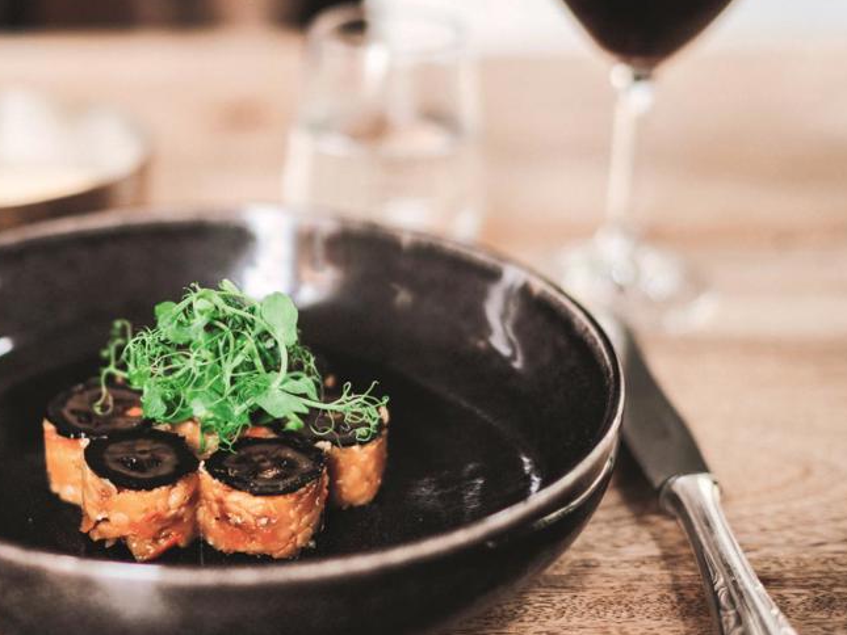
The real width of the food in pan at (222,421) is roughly 0.093 m.
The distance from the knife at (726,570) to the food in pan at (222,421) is 0.138 m.
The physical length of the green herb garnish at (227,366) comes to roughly 0.079 m.
